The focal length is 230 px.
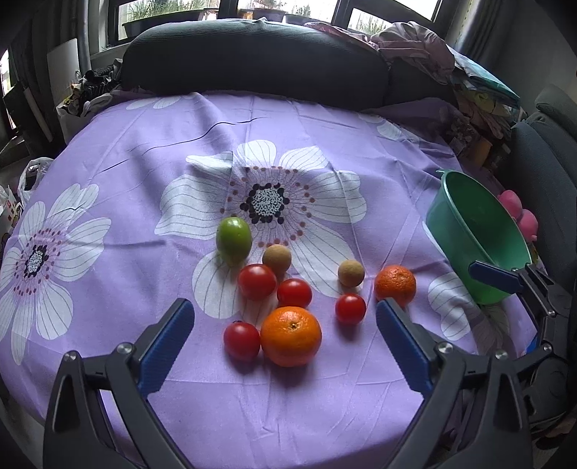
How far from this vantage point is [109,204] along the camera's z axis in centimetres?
20.9

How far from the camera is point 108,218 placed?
0.645 ft

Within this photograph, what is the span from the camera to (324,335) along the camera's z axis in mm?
176

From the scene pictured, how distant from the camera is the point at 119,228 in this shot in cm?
19.2

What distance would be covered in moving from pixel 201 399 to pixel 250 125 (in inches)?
15.02

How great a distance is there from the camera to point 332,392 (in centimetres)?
13.6

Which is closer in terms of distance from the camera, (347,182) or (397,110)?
(347,182)

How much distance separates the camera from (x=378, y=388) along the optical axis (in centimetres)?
13.9

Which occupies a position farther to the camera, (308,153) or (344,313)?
(308,153)

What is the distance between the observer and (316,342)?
14.2 cm

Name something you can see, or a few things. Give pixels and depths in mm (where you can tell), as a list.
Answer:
- dark cushion (251,62): 430 mm
- purple flowered tablecloth (103,150): 261 mm
- green fruit (233,239): 191 mm
- green bowl (476,232)

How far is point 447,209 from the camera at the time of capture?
0.692 feet

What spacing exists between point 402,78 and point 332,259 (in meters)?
0.617

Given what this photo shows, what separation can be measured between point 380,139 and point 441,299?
0.358 m

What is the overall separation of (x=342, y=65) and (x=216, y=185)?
0.501 m

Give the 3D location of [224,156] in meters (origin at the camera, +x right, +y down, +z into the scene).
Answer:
(-0.080, -0.098, 0.266)

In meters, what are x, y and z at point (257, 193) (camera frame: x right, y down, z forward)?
(-0.034, -0.044, 0.239)

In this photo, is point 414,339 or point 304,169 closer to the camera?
point 414,339
